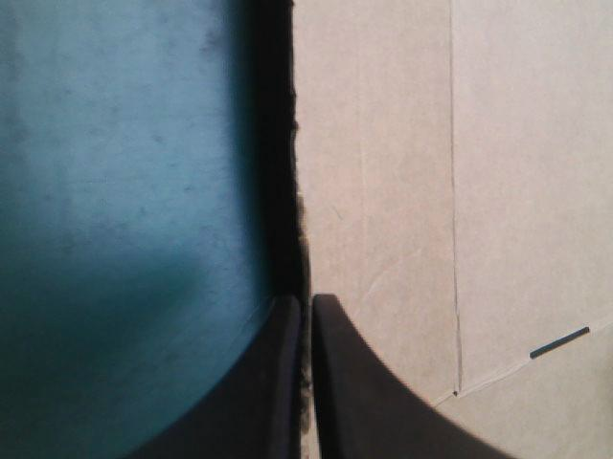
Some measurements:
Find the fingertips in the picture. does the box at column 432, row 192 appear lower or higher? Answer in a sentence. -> The box at column 432, row 192 is higher in the picture.
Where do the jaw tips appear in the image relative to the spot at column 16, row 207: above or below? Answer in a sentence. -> The jaw tips appear below the spot at column 16, row 207 in the image.
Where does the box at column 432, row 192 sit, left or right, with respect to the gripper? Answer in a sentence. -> Pretty sure it's right.
